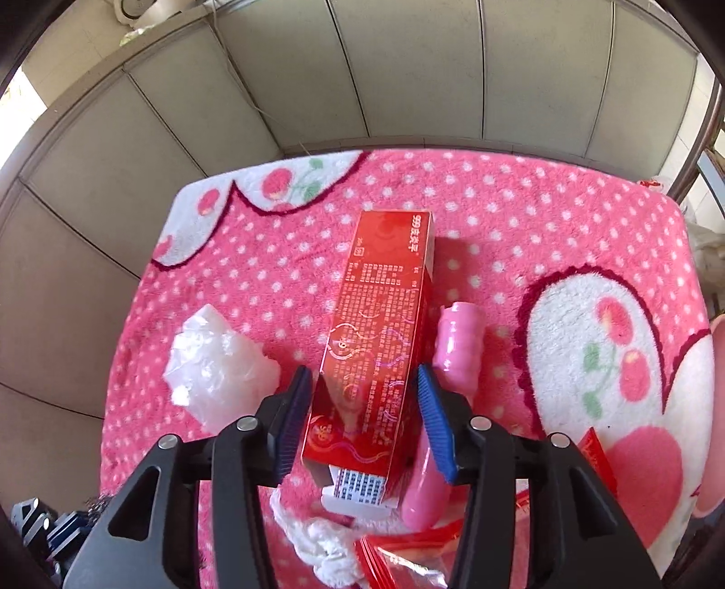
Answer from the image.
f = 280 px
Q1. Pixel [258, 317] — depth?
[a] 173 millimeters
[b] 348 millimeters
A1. [a]

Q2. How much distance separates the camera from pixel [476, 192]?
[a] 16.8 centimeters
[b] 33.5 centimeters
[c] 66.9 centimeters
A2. [a]

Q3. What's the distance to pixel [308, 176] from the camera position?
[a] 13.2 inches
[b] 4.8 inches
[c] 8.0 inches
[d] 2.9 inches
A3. [c]

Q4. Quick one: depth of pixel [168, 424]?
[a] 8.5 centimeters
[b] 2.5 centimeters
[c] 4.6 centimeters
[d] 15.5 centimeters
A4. [d]

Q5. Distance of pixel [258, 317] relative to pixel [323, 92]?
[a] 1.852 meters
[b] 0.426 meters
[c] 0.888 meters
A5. [c]

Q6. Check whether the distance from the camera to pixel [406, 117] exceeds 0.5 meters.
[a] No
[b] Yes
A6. [b]

